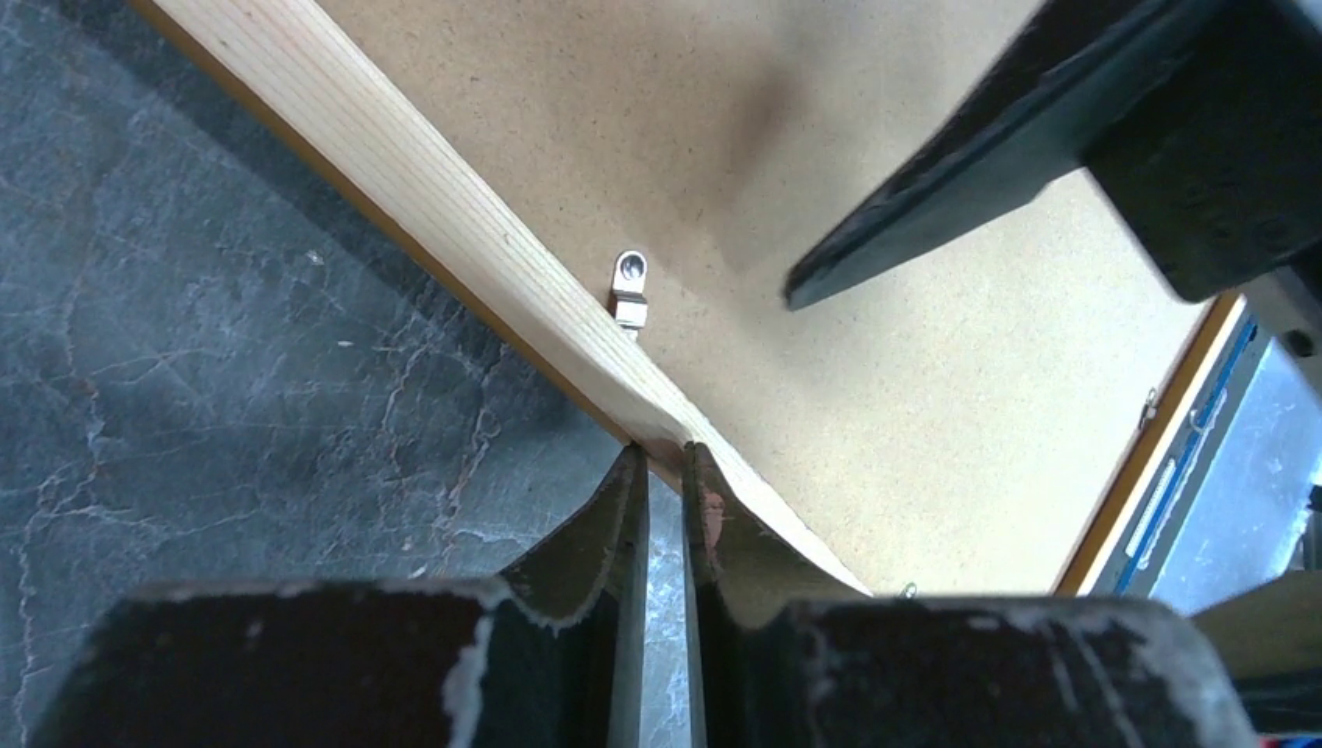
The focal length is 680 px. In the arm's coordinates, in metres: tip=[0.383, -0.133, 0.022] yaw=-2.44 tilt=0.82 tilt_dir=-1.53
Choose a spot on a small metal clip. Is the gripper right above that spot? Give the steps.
Small metal clip: at (625, 307)
Spot straight below the gripper: (630, 441)
Gap right in the image: about -0.007 m
Gap up in the image: about 0.035 m
Image right, in the arm's axes = (cos(yaw), sin(yaw)) = (cos(-2.44), sin(-2.44)) = (-0.764, -0.645)
Image up, in the arm's axes = (-sin(yaw), cos(yaw)) = (0.645, -0.764)
Move = gap right * image right + gap up * image up = -0.007 * (-0.764, -0.645) + 0.035 * (0.645, -0.764) = (0.028, -0.022) m
New position = tip + move = (0.383, -0.133) + (0.028, -0.022) = (0.411, -0.155) m
Distance to move = sqrt(0.028^2 + (-0.022)^2) = 0.036 m
Lined up (within 0.02 m)? 0.036 >= 0.02, so no
